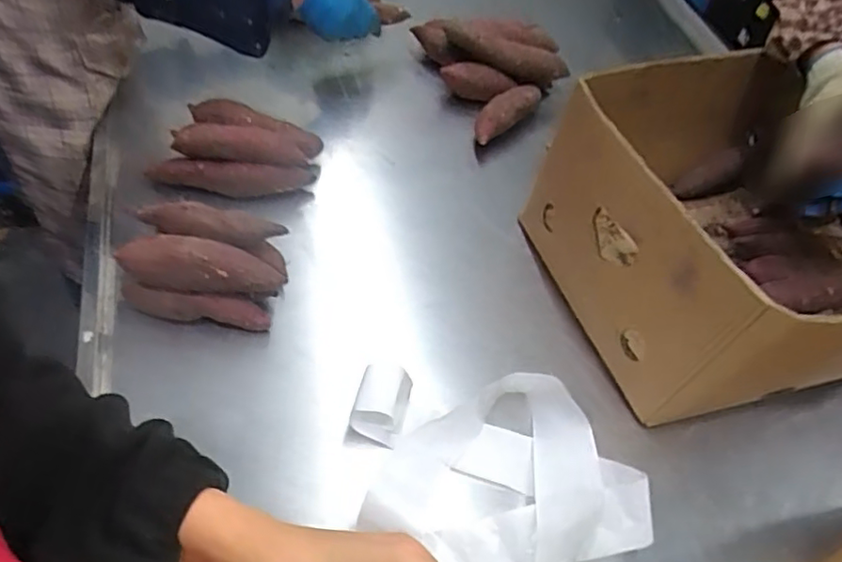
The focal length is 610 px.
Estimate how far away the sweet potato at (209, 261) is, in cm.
64.2
